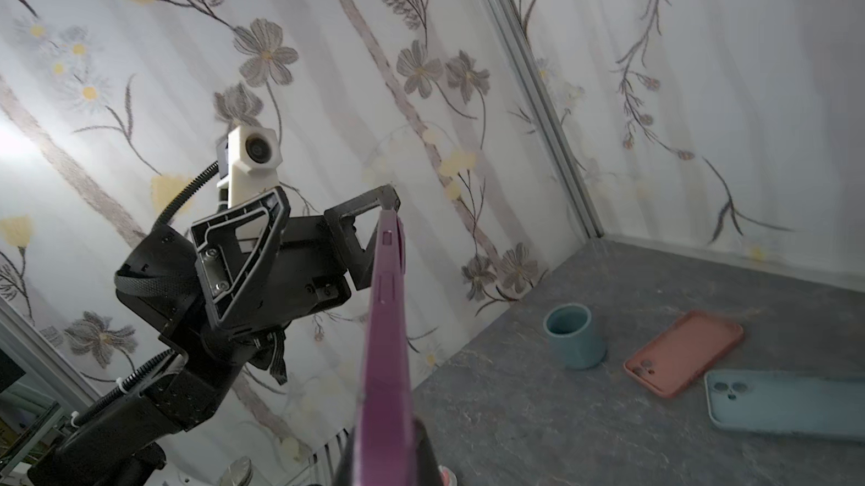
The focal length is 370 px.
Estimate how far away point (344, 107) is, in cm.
71.6
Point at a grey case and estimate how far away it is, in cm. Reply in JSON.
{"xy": [755, 401], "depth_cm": 44.3}
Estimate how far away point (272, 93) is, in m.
0.674
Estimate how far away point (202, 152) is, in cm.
65.3
